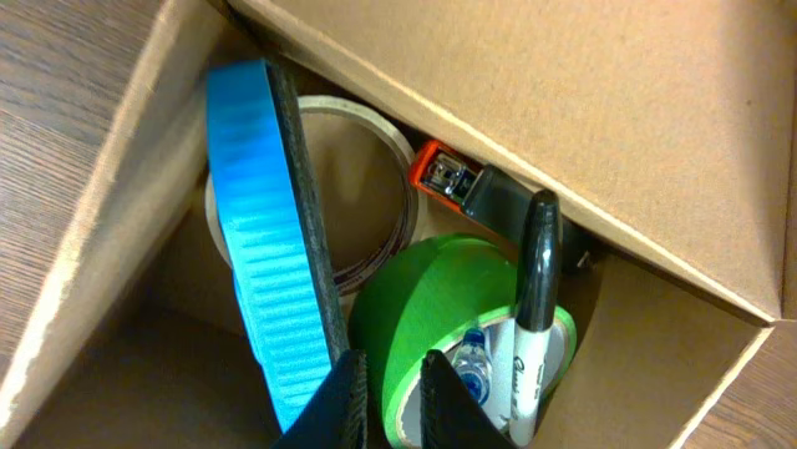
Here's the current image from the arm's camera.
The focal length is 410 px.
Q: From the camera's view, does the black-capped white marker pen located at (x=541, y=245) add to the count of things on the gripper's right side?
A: yes
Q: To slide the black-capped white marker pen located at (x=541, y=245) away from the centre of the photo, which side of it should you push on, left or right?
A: left
